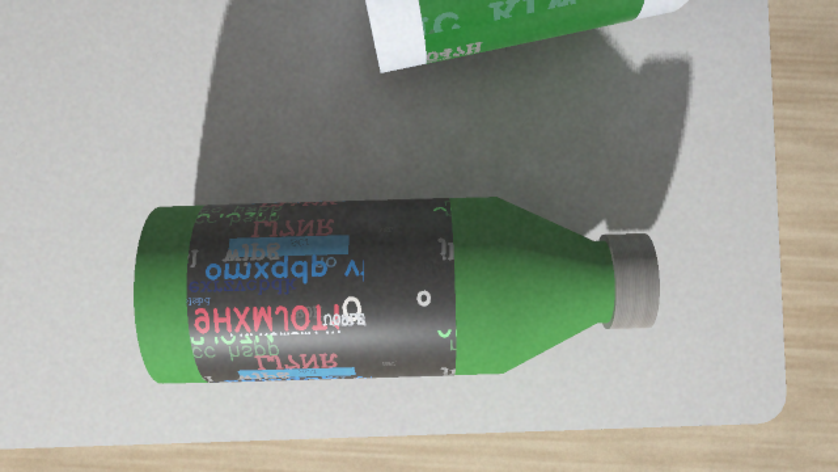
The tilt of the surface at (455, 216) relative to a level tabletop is 49 degrees.
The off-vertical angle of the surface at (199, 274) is 78 degrees.
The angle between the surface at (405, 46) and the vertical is 25 degrees.
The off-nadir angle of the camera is 2 degrees.
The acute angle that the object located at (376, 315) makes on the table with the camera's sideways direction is 2 degrees.
